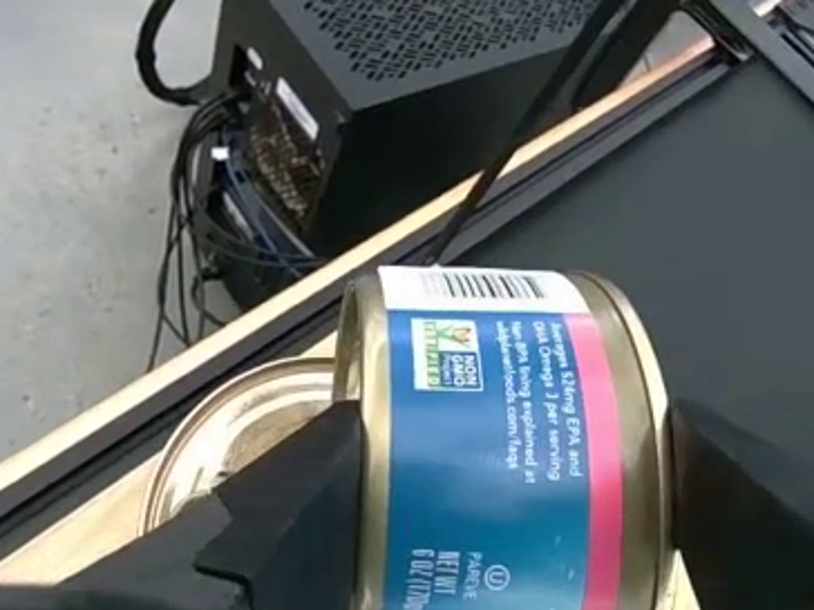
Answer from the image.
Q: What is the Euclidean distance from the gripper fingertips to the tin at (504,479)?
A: about 0.6 inches
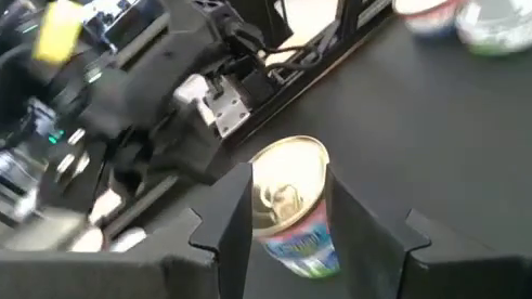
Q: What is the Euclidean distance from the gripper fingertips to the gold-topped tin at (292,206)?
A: about 4.9 inches
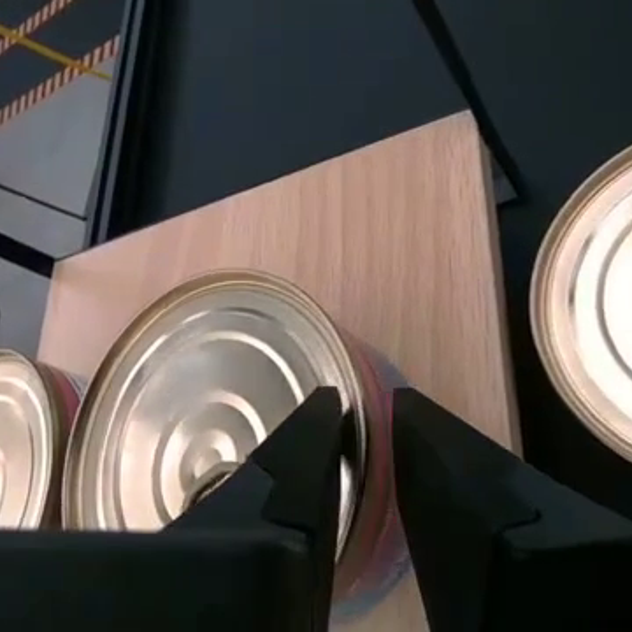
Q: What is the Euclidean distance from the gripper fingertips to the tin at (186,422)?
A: about 1.9 inches
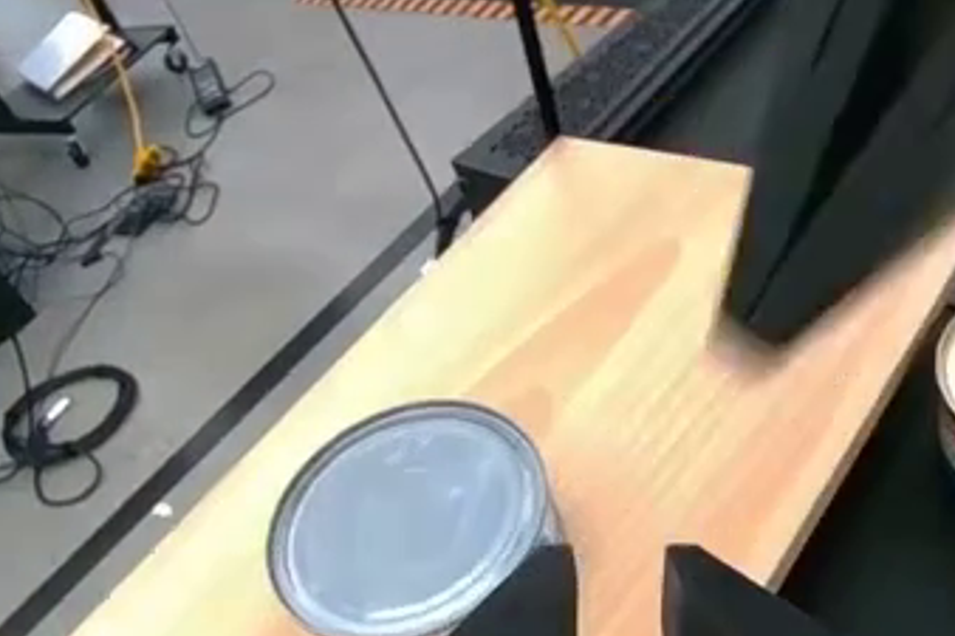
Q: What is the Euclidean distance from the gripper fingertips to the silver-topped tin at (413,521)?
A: about 6.3 inches
